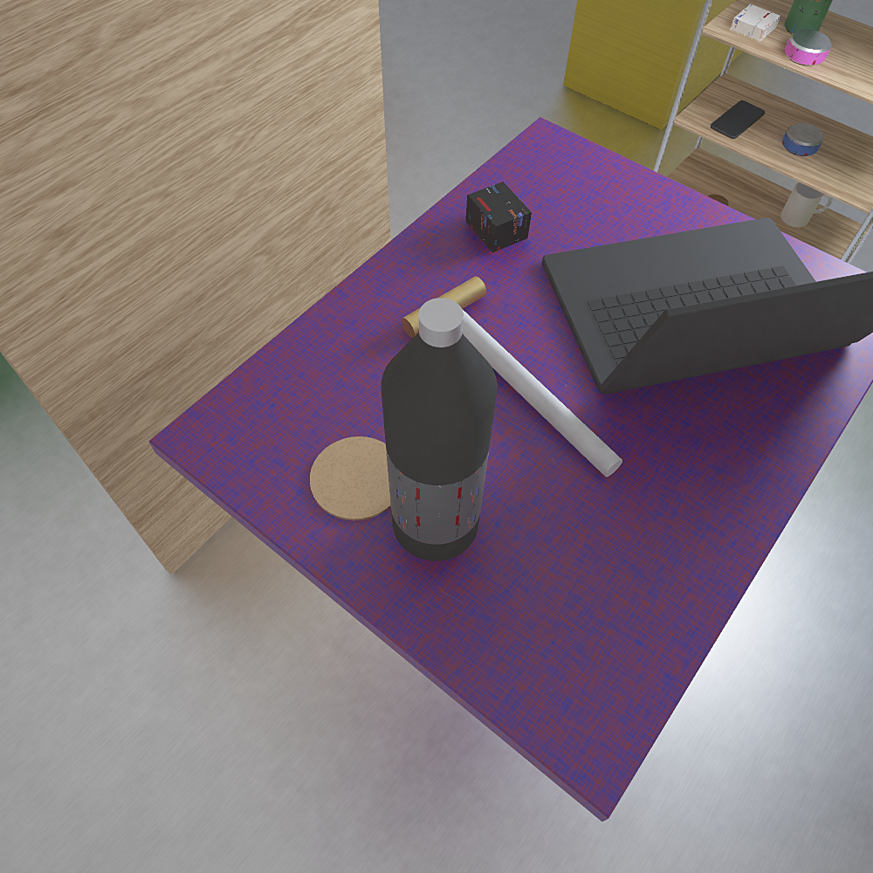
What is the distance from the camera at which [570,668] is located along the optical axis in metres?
0.681

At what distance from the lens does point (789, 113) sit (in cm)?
184.4

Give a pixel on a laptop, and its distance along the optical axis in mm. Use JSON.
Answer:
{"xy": [704, 333], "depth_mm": 717}

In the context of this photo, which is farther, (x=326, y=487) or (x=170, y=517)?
(x=170, y=517)

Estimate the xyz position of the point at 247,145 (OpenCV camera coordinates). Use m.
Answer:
(-0.288, -0.444, 1.137)

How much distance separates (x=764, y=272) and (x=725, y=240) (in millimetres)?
69

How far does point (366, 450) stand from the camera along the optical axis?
0.798 metres

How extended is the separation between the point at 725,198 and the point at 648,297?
1.251 m

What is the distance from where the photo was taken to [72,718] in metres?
1.483

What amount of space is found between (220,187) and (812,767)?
1.510 metres

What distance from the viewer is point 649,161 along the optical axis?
243.6 cm

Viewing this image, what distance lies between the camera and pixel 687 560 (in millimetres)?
740

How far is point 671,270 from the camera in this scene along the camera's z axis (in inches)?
36.93

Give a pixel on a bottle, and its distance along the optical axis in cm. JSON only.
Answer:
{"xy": [437, 434], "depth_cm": 54.0}

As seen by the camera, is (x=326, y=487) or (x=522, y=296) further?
(x=522, y=296)

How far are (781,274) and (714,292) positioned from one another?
3.81 inches

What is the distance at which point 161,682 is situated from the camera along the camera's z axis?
152.3cm

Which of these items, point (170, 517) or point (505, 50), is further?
point (505, 50)

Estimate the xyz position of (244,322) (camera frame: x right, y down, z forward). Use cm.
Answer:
(-35.3, -20.9, 136.6)
